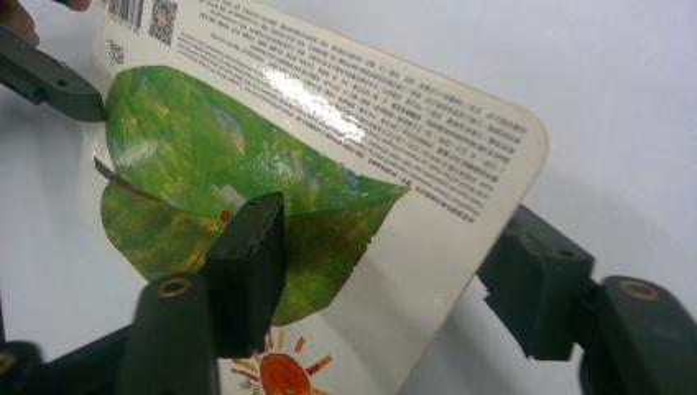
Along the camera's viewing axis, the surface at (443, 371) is 125 millimetres out.
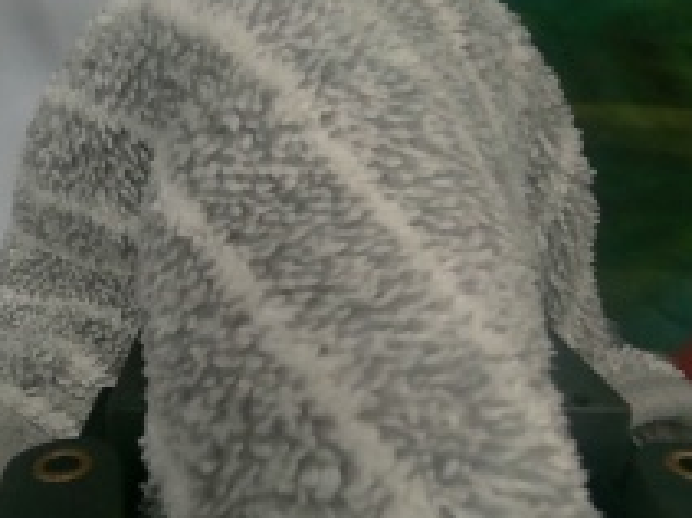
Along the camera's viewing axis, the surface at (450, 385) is 61 millimetres out.
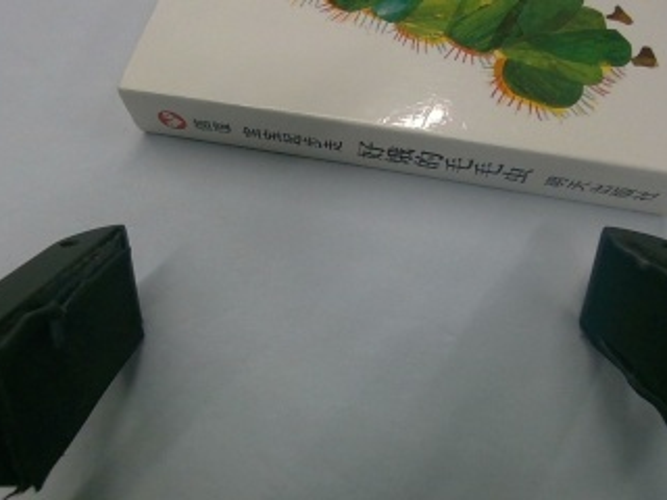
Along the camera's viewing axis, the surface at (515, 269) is 111 millimetres out.
